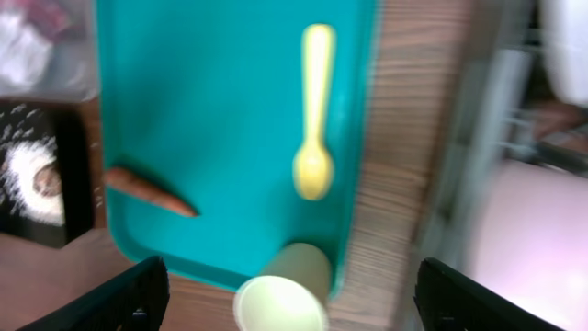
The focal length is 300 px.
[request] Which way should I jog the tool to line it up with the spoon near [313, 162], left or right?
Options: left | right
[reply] right
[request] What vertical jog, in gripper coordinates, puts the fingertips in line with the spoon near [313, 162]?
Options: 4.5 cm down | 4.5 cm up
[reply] 4.5 cm down
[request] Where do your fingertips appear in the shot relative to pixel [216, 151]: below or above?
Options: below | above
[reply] below
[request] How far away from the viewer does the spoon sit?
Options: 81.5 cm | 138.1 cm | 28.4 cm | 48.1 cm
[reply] 28.4 cm
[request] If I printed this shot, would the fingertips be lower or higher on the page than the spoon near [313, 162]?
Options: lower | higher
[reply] lower
